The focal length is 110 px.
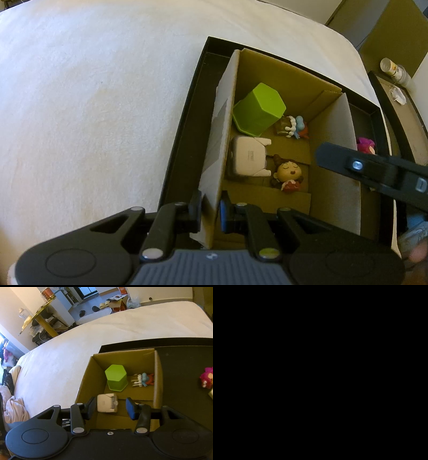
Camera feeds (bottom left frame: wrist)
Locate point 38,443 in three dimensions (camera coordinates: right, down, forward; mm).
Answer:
(-37, 37, 39)

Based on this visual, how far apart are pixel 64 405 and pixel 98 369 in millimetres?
200

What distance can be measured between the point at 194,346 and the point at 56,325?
1.87m

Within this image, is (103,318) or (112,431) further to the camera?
(103,318)

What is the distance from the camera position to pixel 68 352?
53.2 cm

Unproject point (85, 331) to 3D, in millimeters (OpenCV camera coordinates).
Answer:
(-115, -237, 562)

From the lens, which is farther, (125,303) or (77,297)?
(77,297)

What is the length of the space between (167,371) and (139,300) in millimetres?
1305

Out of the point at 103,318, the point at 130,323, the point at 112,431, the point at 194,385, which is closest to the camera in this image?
the point at 112,431

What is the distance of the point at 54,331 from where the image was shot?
3.469 feet

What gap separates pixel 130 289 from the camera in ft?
3.50

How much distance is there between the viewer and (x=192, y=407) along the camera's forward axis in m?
0.18

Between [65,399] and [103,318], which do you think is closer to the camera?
[65,399]

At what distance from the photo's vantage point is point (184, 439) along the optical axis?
39 mm

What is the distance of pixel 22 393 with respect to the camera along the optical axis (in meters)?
0.62

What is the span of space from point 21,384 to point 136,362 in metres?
0.93

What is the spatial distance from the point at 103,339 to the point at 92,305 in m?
2.14

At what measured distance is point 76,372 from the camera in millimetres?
421

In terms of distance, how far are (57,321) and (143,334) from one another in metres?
1.70

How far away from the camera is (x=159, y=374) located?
0.19 m

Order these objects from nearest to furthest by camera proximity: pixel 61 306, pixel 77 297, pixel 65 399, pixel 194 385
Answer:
pixel 194 385
pixel 65 399
pixel 61 306
pixel 77 297

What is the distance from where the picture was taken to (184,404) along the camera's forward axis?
20.0 centimetres

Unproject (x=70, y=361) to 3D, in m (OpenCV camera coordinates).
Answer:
(-0.170, -0.054, 0.483)
